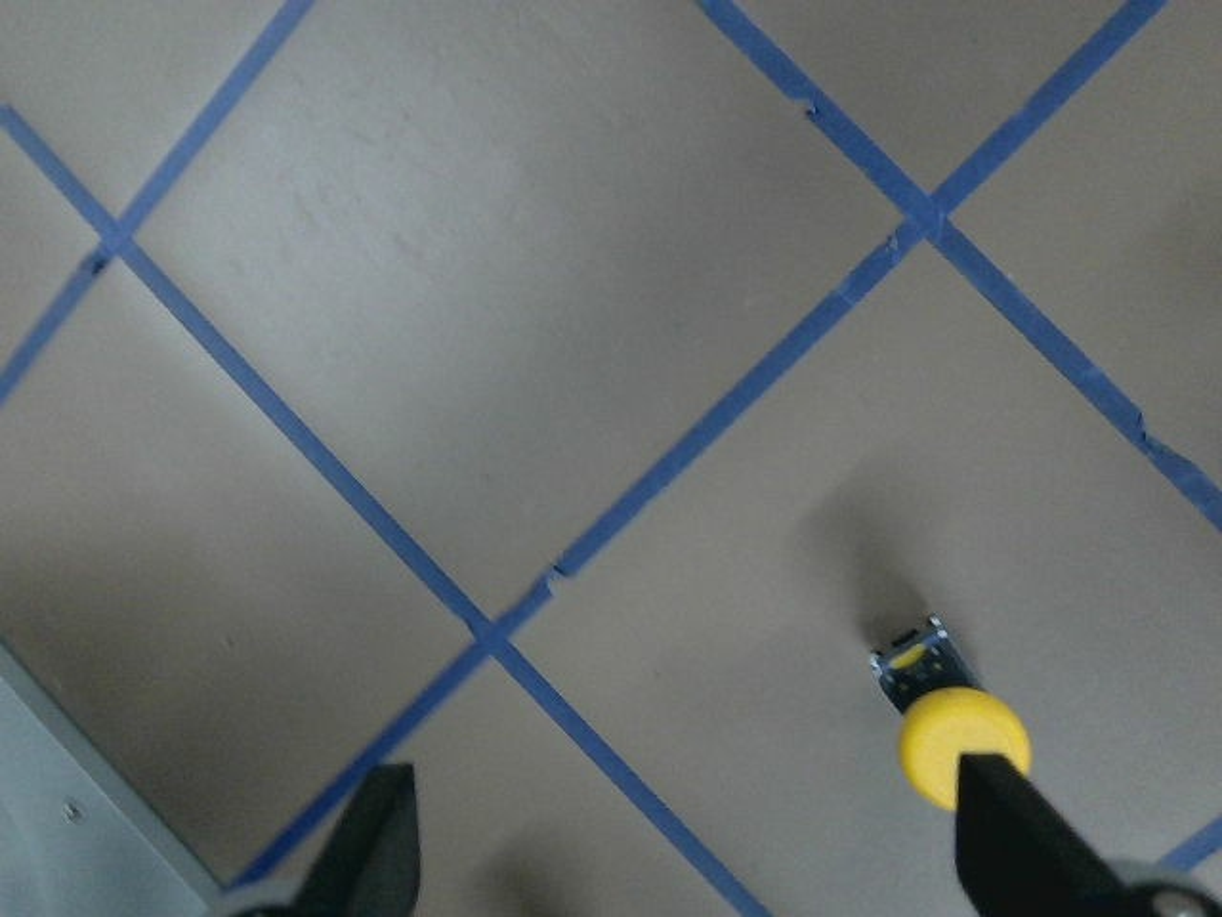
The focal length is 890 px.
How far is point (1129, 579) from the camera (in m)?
0.324
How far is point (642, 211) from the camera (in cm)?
34.4
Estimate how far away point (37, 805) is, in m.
0.430
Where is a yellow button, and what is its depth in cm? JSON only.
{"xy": [951, 721], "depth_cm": 28.3}
